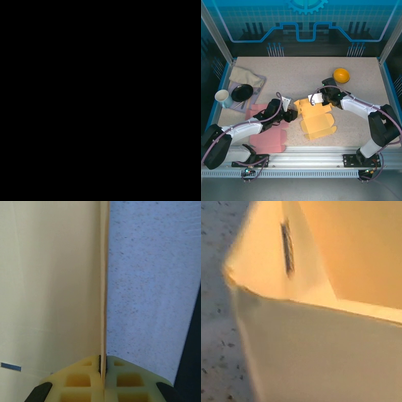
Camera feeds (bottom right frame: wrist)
The range from the camera to the point at (309, 242) is 112 millimeters.
The image puts the box seen at (340, 387) at a depth of 83 millimeters.
A string stretched from the box seen at (340, 387) to the point at (207, 400) would measure 97 millimeters.
Along the camera's viewing axis, the point at (251, 312) is 78 millimeters out.
Between the point at (261, 371) and the point at (330, 260), the one that lies farther from the camera is the point at (330, 260).
